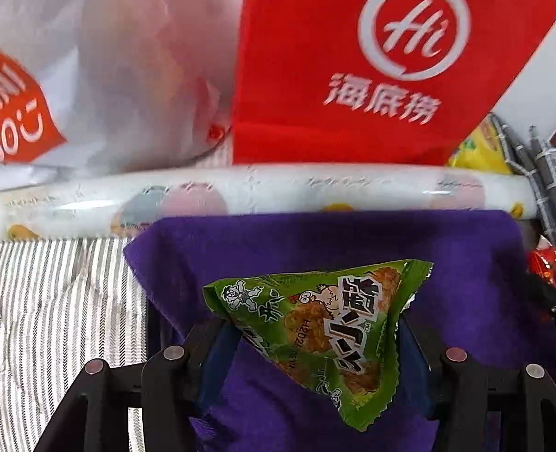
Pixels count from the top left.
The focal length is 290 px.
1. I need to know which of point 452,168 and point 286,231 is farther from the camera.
Point 452,168 is deeper.
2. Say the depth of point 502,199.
Close to 238 millimeters.
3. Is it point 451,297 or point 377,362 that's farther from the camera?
The more distant is point 451,297.
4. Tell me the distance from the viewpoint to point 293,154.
Close to 235 millimeters.
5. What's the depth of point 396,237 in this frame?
Approximately 212 millimeters.
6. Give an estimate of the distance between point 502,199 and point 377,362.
Estimated: 266 millimeters.
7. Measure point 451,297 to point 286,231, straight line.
approx 150 millimeters
